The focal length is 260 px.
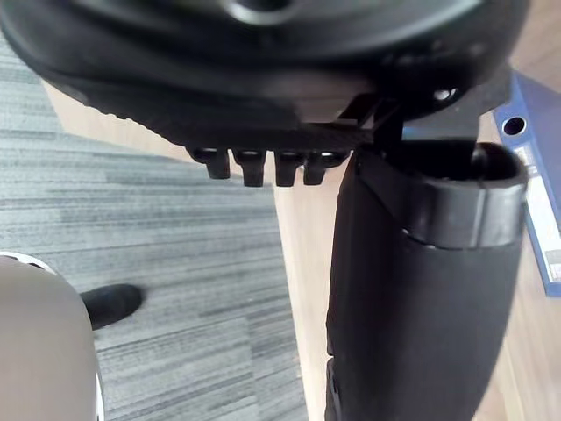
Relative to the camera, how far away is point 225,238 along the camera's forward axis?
2.087ft

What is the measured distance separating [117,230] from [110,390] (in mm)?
298

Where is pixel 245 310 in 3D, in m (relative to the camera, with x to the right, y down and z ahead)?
(-0.106, 0.201, 0.620)

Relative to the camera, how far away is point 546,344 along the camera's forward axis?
30.6 cm

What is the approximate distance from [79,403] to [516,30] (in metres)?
0.193

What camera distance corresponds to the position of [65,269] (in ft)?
1.596

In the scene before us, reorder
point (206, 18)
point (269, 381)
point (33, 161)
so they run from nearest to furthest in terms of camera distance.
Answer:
point (206, 18)
point (33, 161)
point (269, 381)

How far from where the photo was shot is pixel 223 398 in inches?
22.06

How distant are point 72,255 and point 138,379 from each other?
0.867 ft

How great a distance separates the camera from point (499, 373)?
10.90 inches

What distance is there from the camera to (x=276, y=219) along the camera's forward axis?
710 mm

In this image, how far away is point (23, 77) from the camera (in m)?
0.517

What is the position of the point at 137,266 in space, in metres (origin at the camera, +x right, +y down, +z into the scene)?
(-0.314, 0.085, 0.540)

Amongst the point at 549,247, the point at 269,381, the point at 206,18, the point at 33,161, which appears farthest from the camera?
the point at 269,381

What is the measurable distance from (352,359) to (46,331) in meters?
0.143

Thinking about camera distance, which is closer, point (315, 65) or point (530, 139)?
point (315, 65)

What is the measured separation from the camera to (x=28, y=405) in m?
0.099

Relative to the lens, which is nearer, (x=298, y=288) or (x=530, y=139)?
(x=530, y=139)

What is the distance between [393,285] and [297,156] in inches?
3.51

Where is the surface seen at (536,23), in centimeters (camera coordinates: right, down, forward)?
(27.2, -22.3, 28.2)

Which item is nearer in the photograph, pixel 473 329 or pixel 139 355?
pixel 473 329

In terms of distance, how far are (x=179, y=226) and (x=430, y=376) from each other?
612 millimetres

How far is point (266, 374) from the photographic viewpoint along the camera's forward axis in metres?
0.610
